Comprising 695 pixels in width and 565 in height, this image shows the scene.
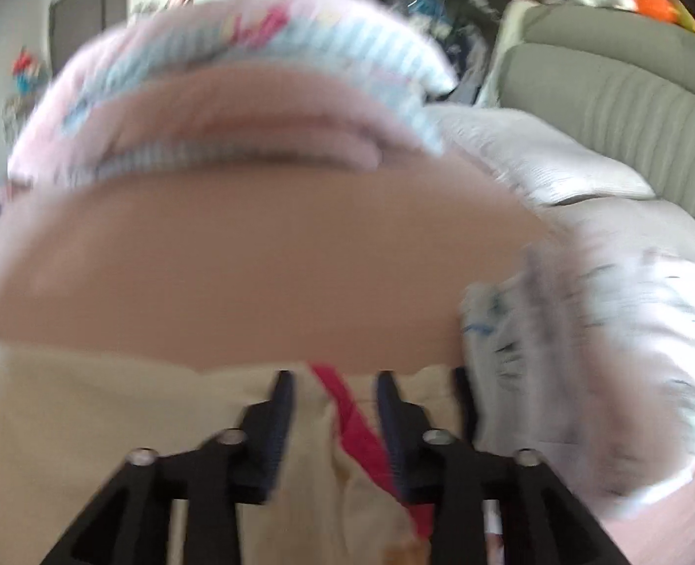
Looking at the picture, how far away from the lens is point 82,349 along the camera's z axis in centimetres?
20.3

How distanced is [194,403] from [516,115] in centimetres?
95.0

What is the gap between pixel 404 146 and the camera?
1.698ft

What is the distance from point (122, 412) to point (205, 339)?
94 millimetres

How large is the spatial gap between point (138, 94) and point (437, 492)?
0.619 metres

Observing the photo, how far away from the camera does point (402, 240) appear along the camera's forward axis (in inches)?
13.05

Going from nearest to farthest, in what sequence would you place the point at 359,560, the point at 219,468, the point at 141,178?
the point at 219,468
the point at 359,560
the point at 141,178

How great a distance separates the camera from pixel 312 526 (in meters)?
0.128

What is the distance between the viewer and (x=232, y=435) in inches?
2.94

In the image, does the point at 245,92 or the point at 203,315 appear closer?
the point at 203,315

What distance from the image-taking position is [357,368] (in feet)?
0.703

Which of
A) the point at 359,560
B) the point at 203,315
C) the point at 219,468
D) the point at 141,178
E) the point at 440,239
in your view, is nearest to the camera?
the point at 219,468

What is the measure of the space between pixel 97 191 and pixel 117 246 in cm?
30.3

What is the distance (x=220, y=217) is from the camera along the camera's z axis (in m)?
0.362

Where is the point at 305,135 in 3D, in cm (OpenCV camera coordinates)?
(-6.5, -23.7, 44.7)

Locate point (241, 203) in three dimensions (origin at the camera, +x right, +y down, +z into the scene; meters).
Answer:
(-0.143, -0.109, 0.388)

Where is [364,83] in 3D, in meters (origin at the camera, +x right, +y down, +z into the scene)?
(0.031, -0.339, 0.437)

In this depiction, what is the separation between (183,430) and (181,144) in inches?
18.35

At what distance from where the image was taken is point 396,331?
24.0cm

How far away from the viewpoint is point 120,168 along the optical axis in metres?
0.454

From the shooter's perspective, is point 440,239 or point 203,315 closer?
point 203,315

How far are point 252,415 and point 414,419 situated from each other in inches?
2.04

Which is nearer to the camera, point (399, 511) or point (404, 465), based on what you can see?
point (404, 465)
